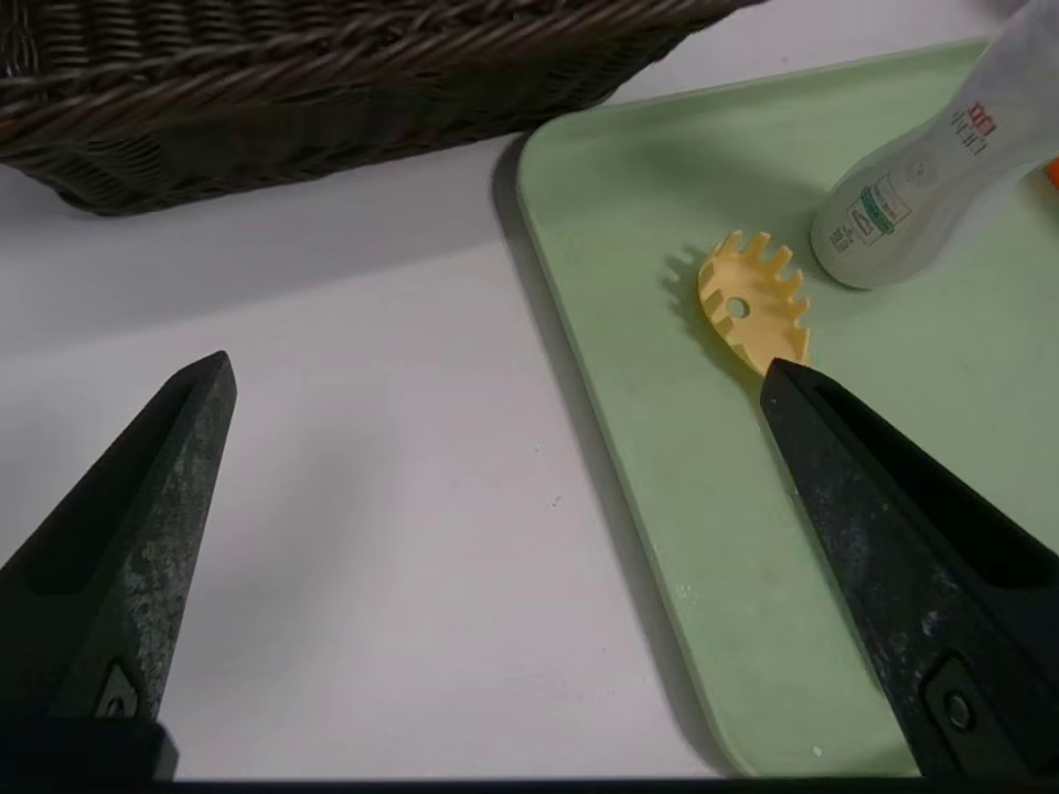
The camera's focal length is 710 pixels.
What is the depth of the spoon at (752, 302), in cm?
28.5
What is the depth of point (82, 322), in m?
0.267
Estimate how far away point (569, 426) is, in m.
0.267
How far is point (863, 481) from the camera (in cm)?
9.3
